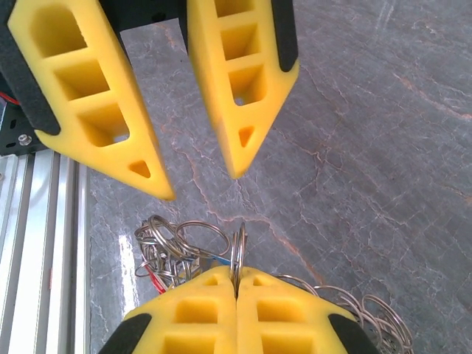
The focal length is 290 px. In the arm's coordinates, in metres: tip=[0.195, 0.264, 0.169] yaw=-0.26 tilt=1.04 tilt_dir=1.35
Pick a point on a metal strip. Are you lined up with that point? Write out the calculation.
Metal strip: at (30, 321)
Going straight down, the gripper lands at: (251, 330)
Gap right in the picture ~ -0.183 m
Gap up in the picture ~ 0.008 m
Picture right, in the arm's axes = (cos(yaw), sin(yaw)) = (cos(-0.26), sin(-0.26)) = (0.966, -0.257)
Picture up, in the arm's axes = (-sin(yaw), cos(yaw)) = (0.257, 0.966)
Move = gap right * picture right + gap up * picture up = -0.183 * (0.966, -0.257) + 0.008 * (0.257, 0.966) = (-0.175, 0.055) m
Goal = tip + move = (0.195, 0.264) + (-0.175, 0.055) = (0.020, 0.319) m
Distance to move = sqrt((-0.175)**2 + 0.055**2) = 0.183 m
Lined up (within 0.02 m)? 0.183 >= 0.02, so no
